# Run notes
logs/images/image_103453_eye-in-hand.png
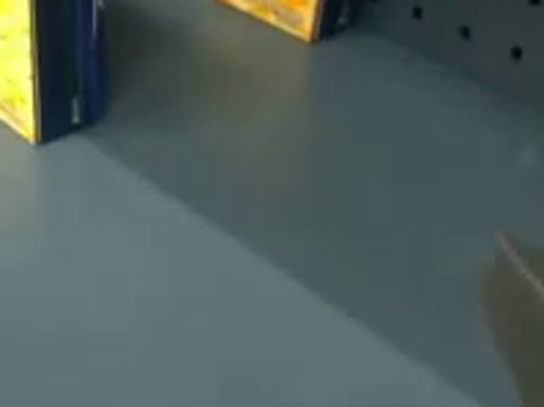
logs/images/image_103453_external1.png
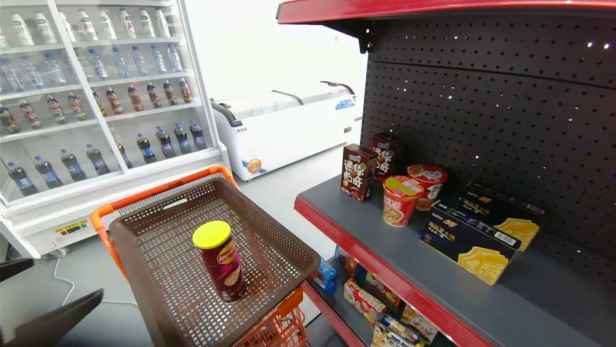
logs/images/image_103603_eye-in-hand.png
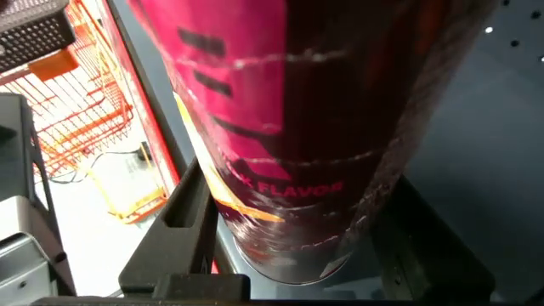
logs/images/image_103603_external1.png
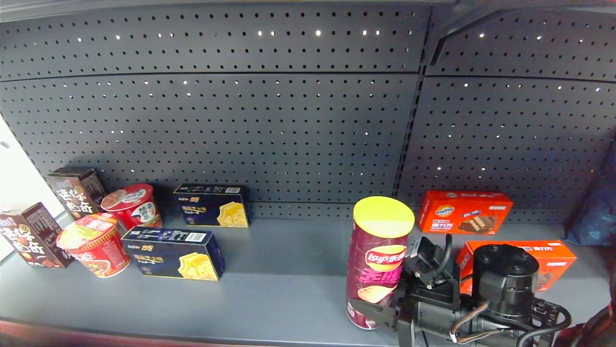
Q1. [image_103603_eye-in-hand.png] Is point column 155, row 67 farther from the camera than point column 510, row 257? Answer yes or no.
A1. yes

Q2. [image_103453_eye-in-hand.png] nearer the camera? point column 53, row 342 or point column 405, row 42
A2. point column 53, row 342

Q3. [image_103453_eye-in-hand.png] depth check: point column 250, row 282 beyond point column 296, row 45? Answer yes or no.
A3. no

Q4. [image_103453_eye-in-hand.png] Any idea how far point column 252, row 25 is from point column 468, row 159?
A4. 134 mm

